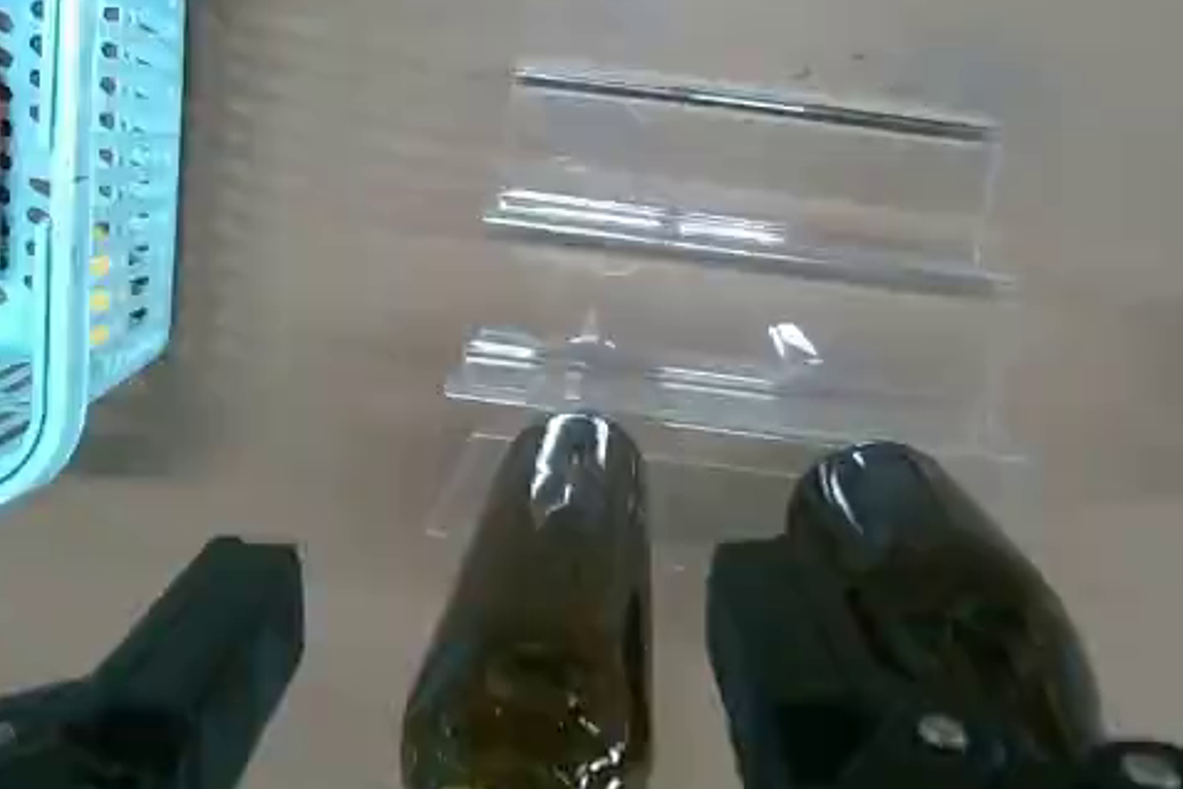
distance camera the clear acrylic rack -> 600 mm
